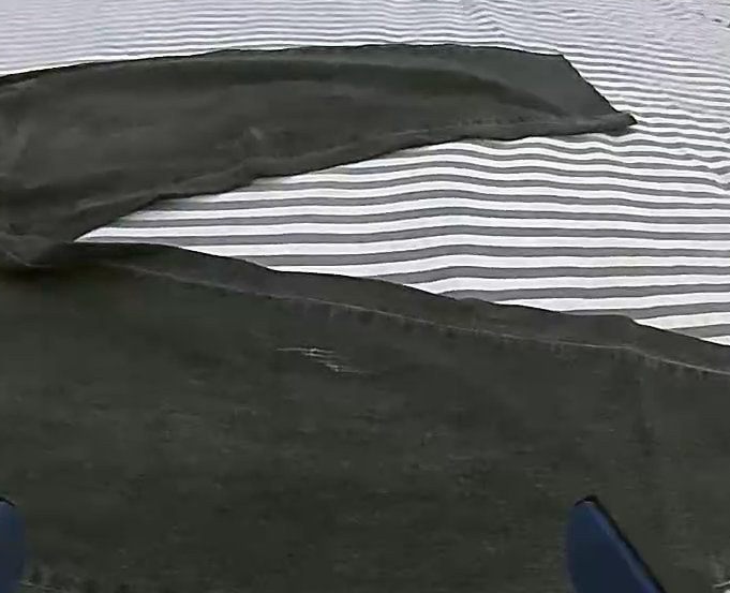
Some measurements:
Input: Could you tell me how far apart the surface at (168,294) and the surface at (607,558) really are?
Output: roughly 320 mm
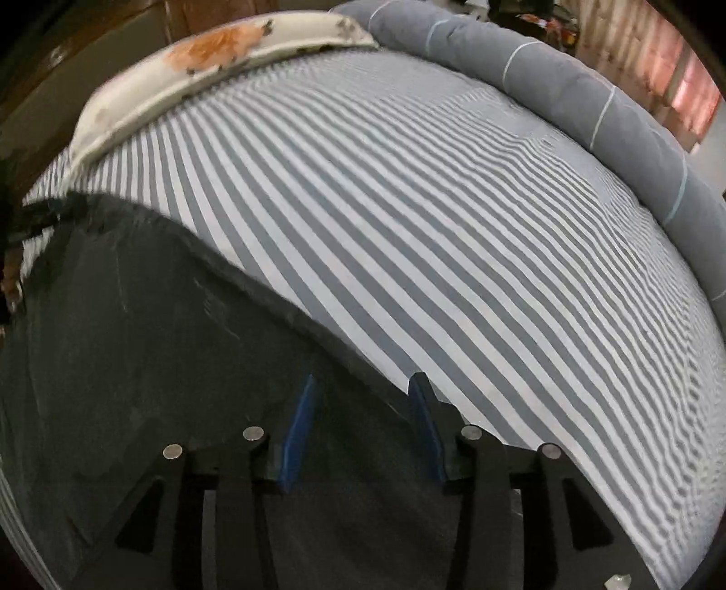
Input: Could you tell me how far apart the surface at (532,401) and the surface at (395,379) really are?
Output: roughly 93 mm
